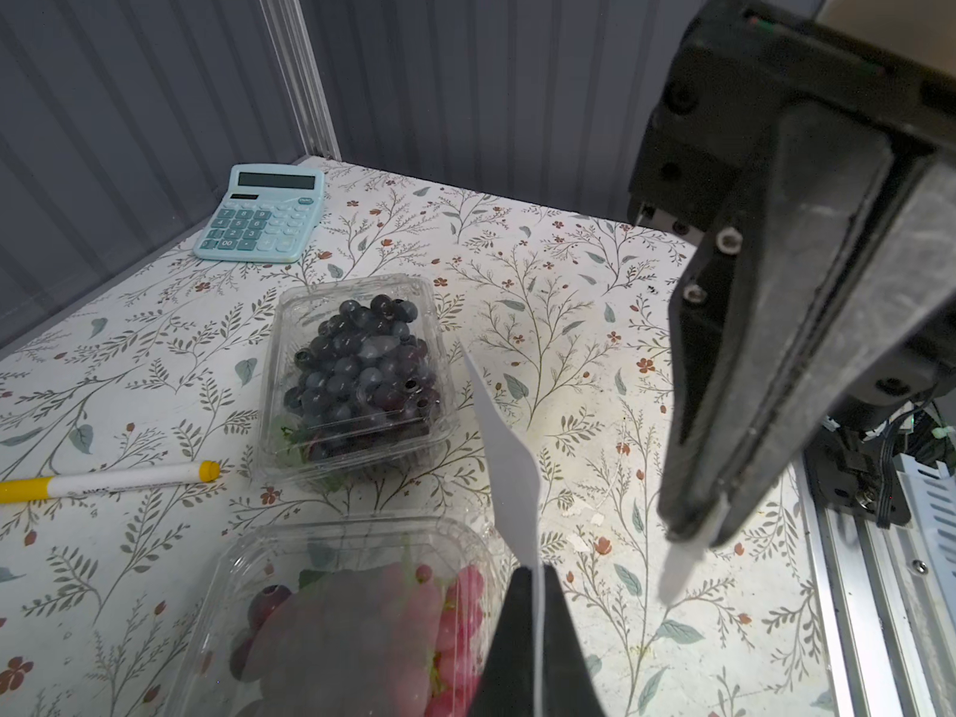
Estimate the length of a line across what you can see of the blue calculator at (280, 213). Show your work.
Physical span ≈ 12.4 cm
Edge pixels: (217, 210), (319, 216)
Span in the image = sqrt((319 - 217)^2 + (216 - 210)^2) = 102 px
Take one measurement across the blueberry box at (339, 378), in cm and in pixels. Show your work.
Physical span ≈ 13.4 cm
Edge pixels: (263, 389), (447, 364)
Span in the image = sqrt((447 - 263)^2 + (389 - 364)^2) = 186 px
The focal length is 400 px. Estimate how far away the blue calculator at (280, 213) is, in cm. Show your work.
Distance from the camera = focal length * physical span / span in the image = 400 * 12.4 / 102 = 48.6 cm
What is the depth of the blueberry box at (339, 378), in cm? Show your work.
Distance from the camera = focal length * physical span / span in the image = 400 * 13.4 / 186 = 28.8 cm
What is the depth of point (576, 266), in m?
0.513
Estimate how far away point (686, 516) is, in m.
0.073
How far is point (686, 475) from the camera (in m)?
0.074
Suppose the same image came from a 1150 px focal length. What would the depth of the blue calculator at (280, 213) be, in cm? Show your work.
Distance from the camera = focal length * physical span / span in the image = 1150 * 12.4 / 102 = 139.8 cm
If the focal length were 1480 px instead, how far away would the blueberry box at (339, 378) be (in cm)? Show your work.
Distance from the camera = focal length * physical span / span in the image = 1480 * 13.4 / 186 = 106.6 cm
